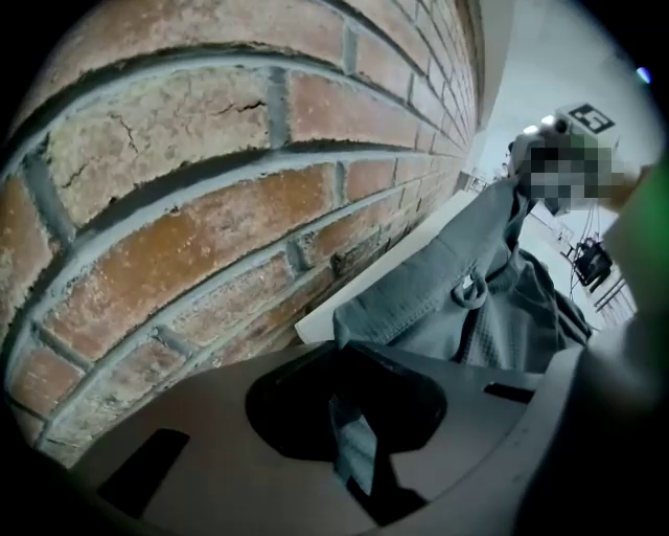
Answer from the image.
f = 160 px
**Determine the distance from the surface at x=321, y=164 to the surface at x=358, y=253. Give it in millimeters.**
160

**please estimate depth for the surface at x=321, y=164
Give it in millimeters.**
109

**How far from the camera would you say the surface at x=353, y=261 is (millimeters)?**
255

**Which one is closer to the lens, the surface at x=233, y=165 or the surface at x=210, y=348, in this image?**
surface at x=233, y=165

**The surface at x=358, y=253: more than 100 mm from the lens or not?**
yes

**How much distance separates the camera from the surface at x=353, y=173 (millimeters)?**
142

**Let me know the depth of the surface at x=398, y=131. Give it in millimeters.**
157

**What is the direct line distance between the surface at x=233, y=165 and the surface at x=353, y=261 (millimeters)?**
210

